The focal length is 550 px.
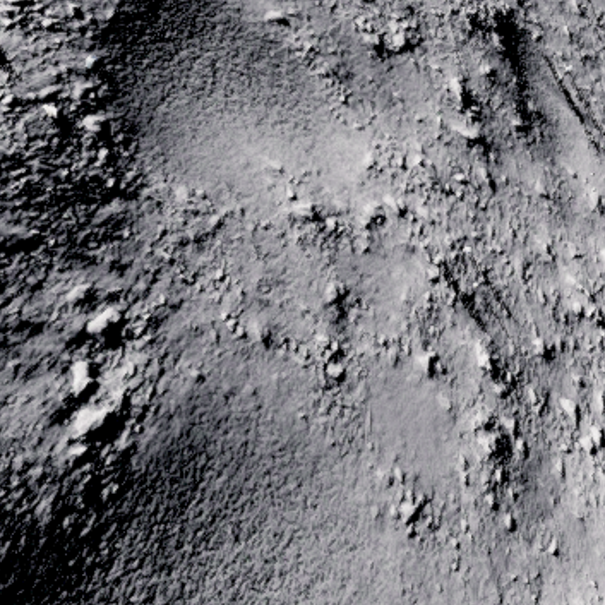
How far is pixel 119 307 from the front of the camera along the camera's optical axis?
117 cm

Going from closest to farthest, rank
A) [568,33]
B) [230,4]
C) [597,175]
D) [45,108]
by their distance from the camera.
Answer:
1. [45,108]
2. [230,4]
3. [597,175]
4. [568,33]

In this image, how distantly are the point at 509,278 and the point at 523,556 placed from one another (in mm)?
982

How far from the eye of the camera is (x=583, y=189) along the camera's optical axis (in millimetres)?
2912

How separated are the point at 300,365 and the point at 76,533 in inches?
26.1

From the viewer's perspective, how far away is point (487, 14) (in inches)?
123

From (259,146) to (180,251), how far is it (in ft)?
1.63

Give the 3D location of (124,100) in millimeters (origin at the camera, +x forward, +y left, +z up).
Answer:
(1404, 476, 537)

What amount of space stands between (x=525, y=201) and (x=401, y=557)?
1696 millimetres

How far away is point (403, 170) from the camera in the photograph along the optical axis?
6.72 ft

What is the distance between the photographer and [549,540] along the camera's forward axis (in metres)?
1.71

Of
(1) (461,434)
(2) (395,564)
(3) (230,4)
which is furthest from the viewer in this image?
(3) (230,4)

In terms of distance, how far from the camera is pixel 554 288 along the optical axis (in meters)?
2.34

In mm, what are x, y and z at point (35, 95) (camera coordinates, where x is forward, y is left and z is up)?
(1257, 650, 503)

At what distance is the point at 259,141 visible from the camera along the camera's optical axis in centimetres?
165

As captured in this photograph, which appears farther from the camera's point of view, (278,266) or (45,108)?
(278,266)

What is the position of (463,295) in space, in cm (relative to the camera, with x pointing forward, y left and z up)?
(196, -54, 2)

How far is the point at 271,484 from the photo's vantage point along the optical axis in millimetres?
1237

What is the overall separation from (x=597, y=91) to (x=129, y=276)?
3.50 m

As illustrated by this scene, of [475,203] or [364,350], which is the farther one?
[475,203]

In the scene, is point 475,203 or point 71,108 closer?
point 71,108

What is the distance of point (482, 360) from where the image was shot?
73.9 inches

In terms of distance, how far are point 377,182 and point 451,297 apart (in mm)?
461
